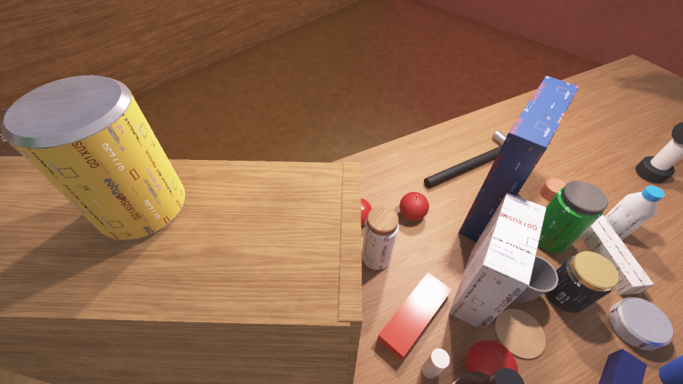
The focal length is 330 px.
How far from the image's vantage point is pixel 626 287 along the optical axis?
0.63 metres

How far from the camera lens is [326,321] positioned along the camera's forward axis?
233 mm

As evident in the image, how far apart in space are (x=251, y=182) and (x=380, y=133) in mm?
2097

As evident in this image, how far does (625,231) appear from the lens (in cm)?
69.5

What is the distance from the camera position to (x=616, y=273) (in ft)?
1.82

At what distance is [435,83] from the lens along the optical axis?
2745mm

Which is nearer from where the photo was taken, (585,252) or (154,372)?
(154,372)

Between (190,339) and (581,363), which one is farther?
(581,363)

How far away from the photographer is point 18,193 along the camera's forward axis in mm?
307

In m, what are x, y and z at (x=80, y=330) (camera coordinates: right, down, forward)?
(-0.201, 0.106, 0.256)

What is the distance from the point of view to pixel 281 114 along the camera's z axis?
97.56 inches

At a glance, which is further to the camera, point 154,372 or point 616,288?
point 616,288

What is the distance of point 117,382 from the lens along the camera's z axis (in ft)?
1.39

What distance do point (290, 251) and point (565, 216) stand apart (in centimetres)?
57.9

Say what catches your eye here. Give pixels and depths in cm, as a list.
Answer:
- box [499, 262]: 47.4 cm
- cylinder [435, 363]: 49.6 cm
- coaster [520, 334]: 59.4 cm

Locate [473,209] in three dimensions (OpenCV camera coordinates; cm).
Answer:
(26.3, 3.4, 66.0)

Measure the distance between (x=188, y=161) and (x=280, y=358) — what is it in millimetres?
211

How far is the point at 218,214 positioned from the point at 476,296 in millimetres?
433
